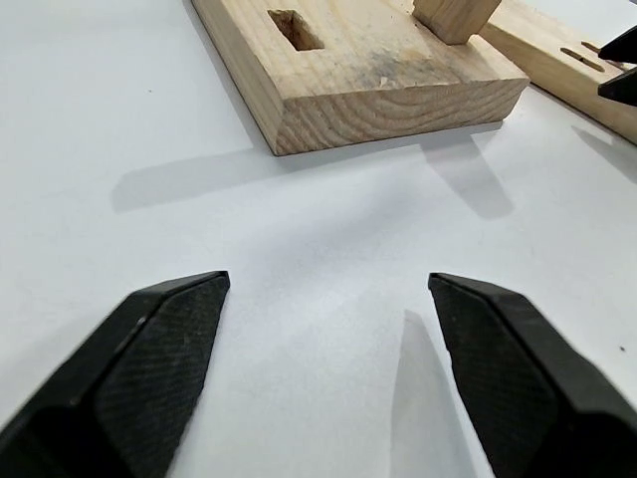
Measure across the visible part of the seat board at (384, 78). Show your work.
Physical size ~ 16.1 cm
Edges: (232, 78), (527, 78)
Apparent size = 527 - 232 = 295 px
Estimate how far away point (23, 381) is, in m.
0.077
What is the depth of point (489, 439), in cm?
7.0
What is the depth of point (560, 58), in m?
0.203
